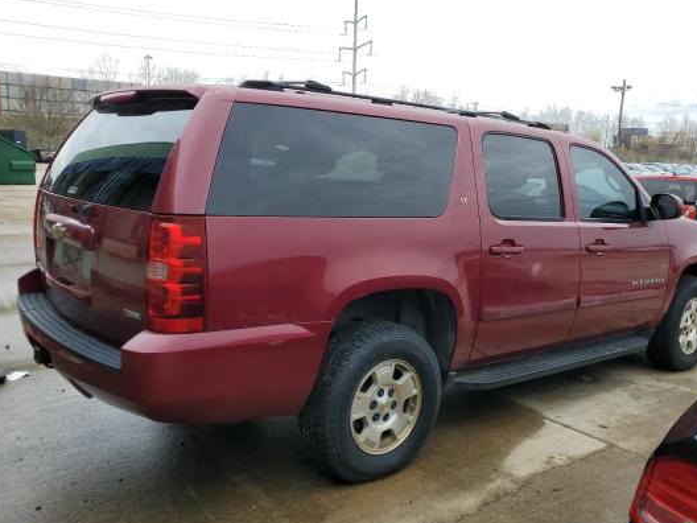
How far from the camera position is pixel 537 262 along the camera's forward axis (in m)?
3.92

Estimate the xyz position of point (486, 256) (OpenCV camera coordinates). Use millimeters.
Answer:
(774, -26, 3627)

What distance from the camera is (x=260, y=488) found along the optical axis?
10.8ft

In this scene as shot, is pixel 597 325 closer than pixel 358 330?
No

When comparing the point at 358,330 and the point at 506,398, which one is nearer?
the point at 358,330

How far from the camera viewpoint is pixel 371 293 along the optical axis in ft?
10.8

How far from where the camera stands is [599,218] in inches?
175

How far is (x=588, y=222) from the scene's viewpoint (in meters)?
4.33

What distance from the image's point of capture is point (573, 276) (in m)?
4.17

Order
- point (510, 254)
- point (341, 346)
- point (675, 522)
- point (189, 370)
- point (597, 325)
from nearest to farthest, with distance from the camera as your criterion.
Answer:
point (675, 522) → point (189, 370) → point (341, 346) → point (510, 254) → point (597, 325)

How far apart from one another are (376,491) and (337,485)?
21 cm

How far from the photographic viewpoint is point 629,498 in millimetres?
3208

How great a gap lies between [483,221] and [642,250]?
1744mm

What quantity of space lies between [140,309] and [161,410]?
1.39ft

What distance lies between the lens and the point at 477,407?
4.47 meters

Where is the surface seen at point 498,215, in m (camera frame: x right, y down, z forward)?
(0.87, -0.26, 3.76)

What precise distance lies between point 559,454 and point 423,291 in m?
1.28

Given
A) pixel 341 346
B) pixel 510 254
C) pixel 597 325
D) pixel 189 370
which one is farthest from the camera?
pixel 597 325

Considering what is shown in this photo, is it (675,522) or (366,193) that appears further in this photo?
(366,193)

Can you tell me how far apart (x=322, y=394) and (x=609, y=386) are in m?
2.89

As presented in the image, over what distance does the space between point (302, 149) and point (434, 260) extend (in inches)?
35.5

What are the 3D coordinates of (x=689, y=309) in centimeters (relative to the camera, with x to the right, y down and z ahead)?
(283, 40, 529)

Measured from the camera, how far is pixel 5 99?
236 feet
